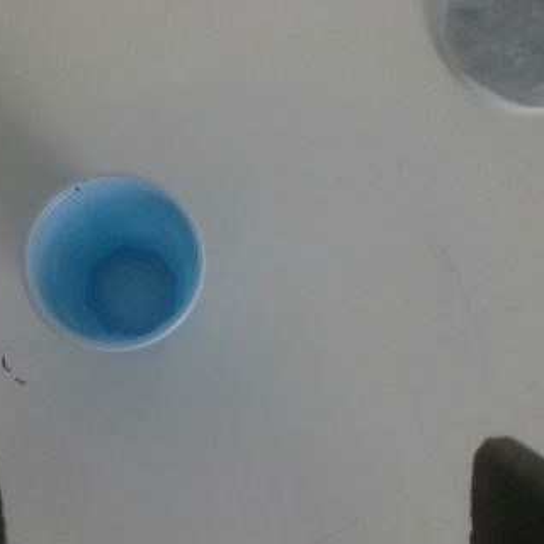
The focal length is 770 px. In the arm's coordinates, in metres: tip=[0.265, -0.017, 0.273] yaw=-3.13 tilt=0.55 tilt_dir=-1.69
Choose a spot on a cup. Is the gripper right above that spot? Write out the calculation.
Cup: pixel (111, 249)
Going straight down, the gripper lands at: (194, 465)
Gap right in the image ≈ -0.039 m
Gap up in the image ≈ 0.106 m
Image right, in the arm's axes = (cos(yaw), sin(yaw)) = (cos(-3.13), sin(-3.13)) = (-1.000, -0.012)
Image up, in the arm's axes = (-sin(yaw), cos(yaw)) = (0.012, -1.000)
Move = gap right · image right + gap up · image up = -0.039 · (-1.000, -0.012) + 0.106 · (0.012, -1.000) = (0.040, -0.106) m
New position = tip + move = (0.265, -0.017) + (0.040, -0.106) = (0.305, -0.123) m
Length of the move = √(0.040² + (-0.106)²) = 0.113 m
Lined up (within 0.02 m)? 0.113 ≥ 0.02, so no
